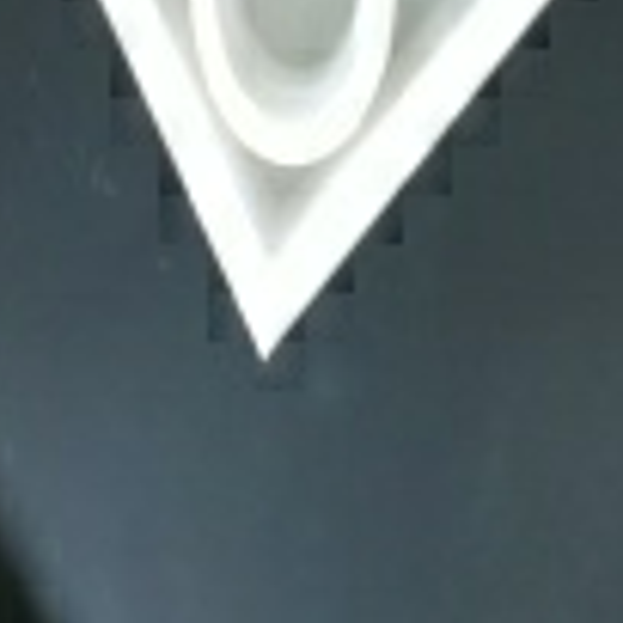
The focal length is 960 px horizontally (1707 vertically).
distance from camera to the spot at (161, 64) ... 17 centimeters
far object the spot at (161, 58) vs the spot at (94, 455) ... the spot at (94, 455)
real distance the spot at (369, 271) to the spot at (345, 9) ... 3 centimeters
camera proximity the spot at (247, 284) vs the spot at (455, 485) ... the spot at (247, 284)
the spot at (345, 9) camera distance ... 19 centimeters
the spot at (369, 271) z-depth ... 20 centimeters
